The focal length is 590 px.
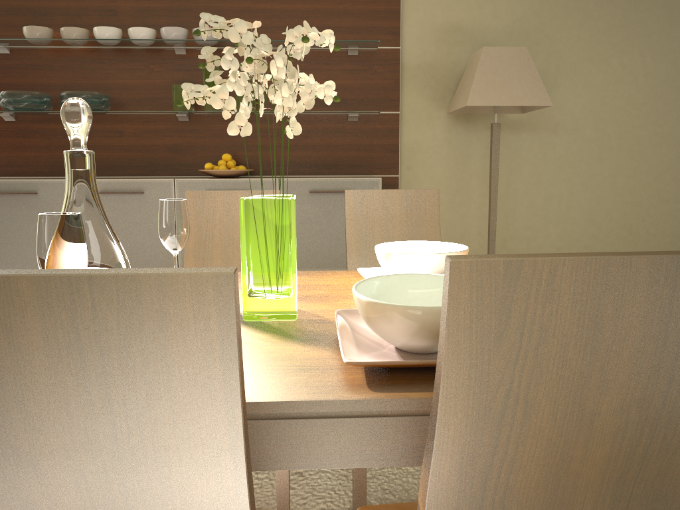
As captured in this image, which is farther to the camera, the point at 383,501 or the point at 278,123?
the point at 278,123

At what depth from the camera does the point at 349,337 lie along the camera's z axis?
100 cm

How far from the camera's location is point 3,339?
0.48 meters

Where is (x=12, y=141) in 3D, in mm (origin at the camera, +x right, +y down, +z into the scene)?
(-2070, -717, 3728)

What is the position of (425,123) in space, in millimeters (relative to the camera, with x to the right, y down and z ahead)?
(562, -868, 3877)

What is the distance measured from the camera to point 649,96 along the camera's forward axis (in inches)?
154

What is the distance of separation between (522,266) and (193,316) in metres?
0.30

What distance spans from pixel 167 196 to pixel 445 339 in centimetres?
316

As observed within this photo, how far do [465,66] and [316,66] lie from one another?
3.18 ft

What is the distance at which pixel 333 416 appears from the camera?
804 millimetres

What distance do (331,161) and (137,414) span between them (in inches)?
135

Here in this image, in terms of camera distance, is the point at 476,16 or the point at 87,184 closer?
the point at 87,184

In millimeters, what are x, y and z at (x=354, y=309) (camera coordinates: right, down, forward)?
(29, 105, 1126)

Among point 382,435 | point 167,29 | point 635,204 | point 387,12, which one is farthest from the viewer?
point 635,204

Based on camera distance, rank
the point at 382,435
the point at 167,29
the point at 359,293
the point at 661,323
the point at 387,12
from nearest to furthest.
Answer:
1. the point at 661,323
2. the point at 382,435
3. the point at 359,293
4. the point at 167,29
5. the point at 387,12

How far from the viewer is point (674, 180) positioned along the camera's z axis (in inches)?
158

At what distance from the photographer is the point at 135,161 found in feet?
12.4

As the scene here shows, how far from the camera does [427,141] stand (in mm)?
3894

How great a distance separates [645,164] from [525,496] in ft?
12.9

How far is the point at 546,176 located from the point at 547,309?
366 centimetres

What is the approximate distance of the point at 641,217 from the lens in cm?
404

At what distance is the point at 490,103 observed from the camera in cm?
333

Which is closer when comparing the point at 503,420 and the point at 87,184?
the point at 503,420
